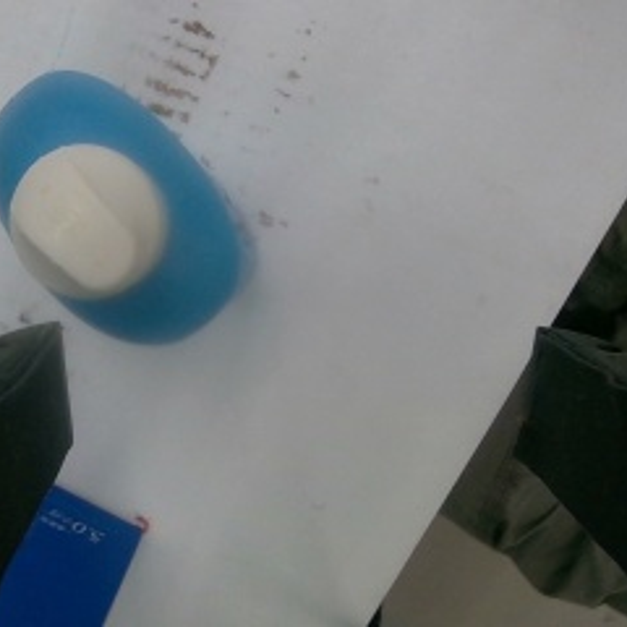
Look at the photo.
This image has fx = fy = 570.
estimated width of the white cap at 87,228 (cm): 3.3
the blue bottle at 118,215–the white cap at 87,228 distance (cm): 0.7
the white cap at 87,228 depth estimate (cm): 11.2
